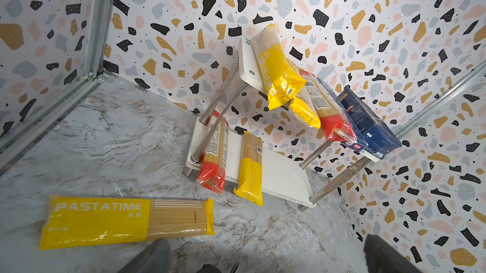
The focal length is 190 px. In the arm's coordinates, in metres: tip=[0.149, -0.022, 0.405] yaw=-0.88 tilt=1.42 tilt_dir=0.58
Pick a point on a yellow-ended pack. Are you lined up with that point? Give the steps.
Yellow-ended pack: pixel (86, 220)
Spot straight below the gripper: below the image
Gap right in the image ≈ -0.132 m
Gap up in the image ≈ 0.159 m
Image right, in the arm's axes = (cos(yaw), sin(yaw)) = (cos(-0.88), sin(-0.88)) = (0.637, -0.771)
Image up, in the arm's axes = (-sin(yaw), cos(yaw)) = (0.771, 0.637)
Move = gap right * image right + gap up * image up = -0.132 * (0.637, -0.771) + 0.159 * (0.771, 0.637) = (0.039, 0.203) m
New position = tip + move = (0.149, -0.022) + (0.039, 0.203) = (0.188, 0.181) m
Distance to move = sqrt(0.039^2 + 0.203^2) = 0.207 m
Lined up (within 0.02 m)? 0.207 >= 0.02, so no
